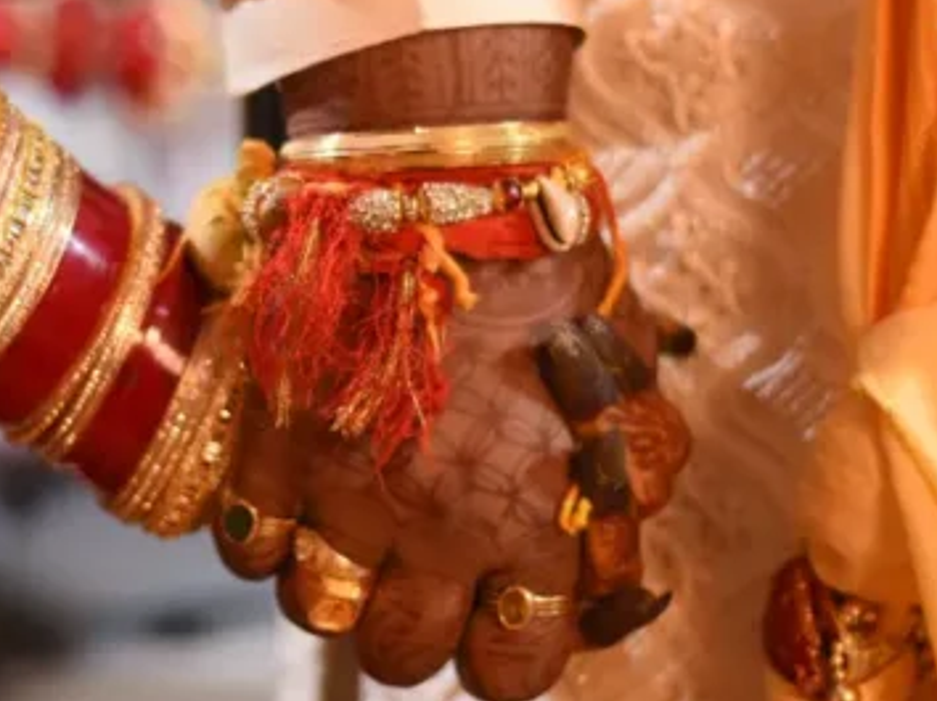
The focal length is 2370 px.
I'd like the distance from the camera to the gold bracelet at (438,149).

Around 675 mm.

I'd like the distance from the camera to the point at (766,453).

Around 806 mm.

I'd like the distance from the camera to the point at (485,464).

Around 667 mm.

